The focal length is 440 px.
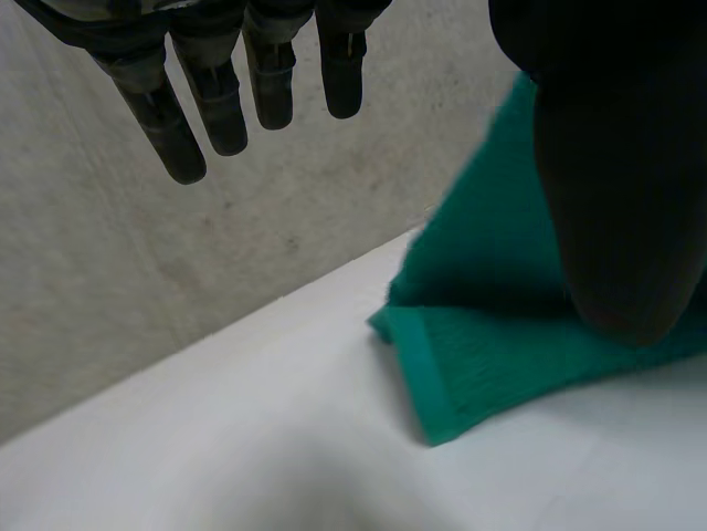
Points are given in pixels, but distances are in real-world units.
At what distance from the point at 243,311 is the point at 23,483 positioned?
0.34 meters

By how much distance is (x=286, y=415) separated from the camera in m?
0.33

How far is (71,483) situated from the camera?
346 mm

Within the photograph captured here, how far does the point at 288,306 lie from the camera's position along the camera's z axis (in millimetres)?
627

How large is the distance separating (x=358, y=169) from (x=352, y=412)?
0.56 meters

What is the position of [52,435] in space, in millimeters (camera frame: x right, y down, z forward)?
(-333, 183, 474)

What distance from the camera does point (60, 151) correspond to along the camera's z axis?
1.753 ft

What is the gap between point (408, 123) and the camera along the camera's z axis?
2.790 feet

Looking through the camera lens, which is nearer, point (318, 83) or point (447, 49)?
point (318, 83)

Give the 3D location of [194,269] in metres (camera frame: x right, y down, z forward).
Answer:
(-0.231, 0.000, 0.627)

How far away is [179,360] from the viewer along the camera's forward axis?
1.875ft

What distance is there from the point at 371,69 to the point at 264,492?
0.75 m

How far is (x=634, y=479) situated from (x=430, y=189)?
2.402 ft

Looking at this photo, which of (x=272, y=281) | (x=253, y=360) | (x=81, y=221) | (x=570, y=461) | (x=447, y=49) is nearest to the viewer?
(x=570, y=461)

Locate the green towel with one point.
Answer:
(486, 354)

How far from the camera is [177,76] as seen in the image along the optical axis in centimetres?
60.7

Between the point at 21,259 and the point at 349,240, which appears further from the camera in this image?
the point at 349,240

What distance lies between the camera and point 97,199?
21.96 inches
